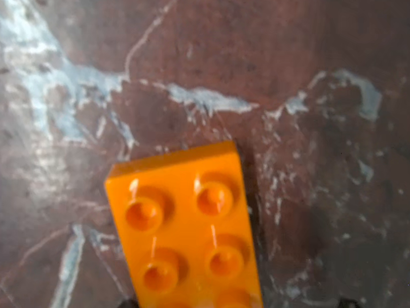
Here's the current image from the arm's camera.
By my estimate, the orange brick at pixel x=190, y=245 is 8.6 cm from the camera.
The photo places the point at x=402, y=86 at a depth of 8.5 cm.
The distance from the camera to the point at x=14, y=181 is 9.2 cm.
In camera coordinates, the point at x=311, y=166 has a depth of 9.2 cm.
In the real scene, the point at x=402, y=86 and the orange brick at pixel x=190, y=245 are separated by 6.7 cm, point to point.
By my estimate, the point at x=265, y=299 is 10.7 cm from the camera.
